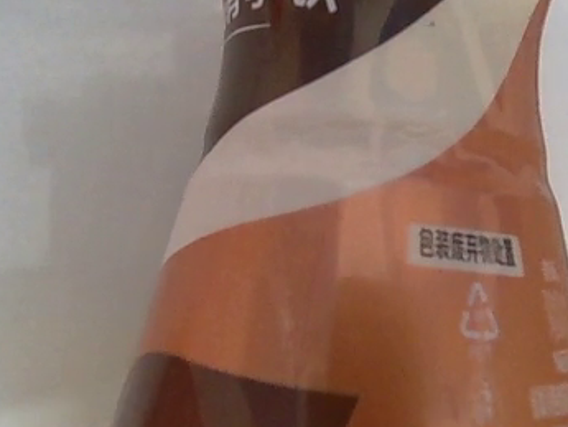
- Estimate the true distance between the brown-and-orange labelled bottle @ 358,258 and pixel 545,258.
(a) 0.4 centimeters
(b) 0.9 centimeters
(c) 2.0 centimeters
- c
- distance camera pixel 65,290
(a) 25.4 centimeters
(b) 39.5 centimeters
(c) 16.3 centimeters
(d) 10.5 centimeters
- d
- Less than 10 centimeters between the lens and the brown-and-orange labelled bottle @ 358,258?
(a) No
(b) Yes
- b
